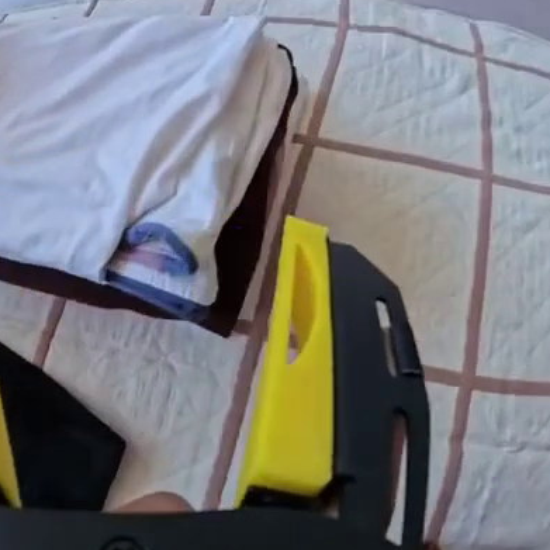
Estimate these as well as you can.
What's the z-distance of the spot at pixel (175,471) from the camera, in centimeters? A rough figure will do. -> 27 cm.
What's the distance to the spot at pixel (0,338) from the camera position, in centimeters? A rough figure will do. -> 29 cm.
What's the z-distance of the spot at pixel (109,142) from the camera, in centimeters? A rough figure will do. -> 21 cm.
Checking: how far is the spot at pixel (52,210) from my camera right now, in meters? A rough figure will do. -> 0.20 m.
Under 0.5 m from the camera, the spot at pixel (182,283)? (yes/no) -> Yes.
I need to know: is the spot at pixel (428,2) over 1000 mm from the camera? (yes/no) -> No.
